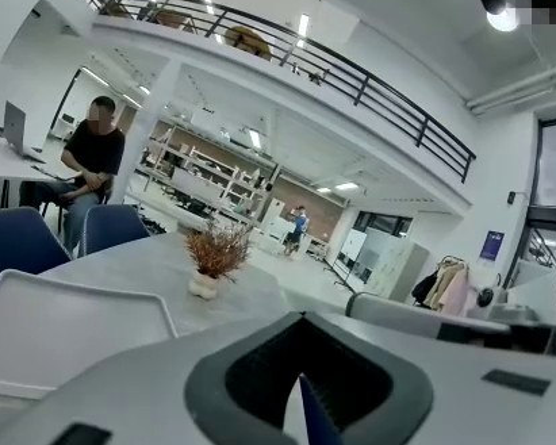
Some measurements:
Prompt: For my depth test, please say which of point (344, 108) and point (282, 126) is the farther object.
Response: Between point (344, 108) and point (282, 126), the object deeper in the scene is point (282, 126).

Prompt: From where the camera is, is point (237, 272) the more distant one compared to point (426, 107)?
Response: no

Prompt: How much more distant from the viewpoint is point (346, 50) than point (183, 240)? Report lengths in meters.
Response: Subtracting the depth of point (183, 240) from that of point (346, 50) gives 1.68 m.

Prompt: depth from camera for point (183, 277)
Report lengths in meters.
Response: Relative to the camera, point (183, 277) sits at a depth of 0.69 m.

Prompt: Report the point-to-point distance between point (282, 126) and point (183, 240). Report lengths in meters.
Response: The distance from point (282, 126) to point (183, 240) is 3.39 m.

